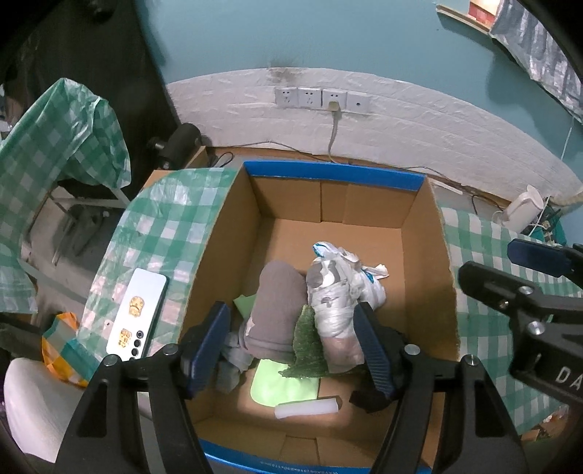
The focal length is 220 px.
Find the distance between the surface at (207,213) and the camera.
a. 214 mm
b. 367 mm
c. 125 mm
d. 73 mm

b. 367 mm

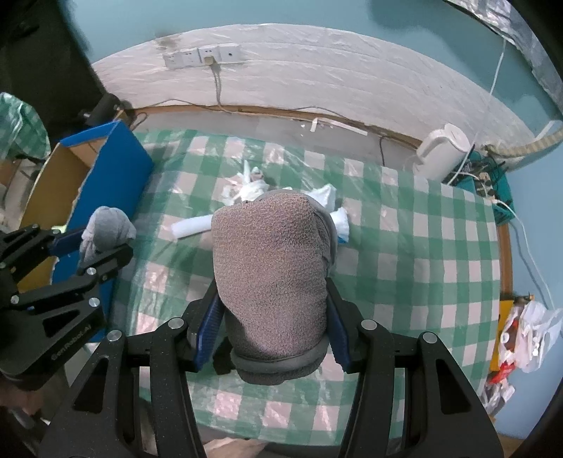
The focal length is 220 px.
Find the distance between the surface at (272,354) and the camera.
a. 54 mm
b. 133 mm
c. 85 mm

c. 85 mm

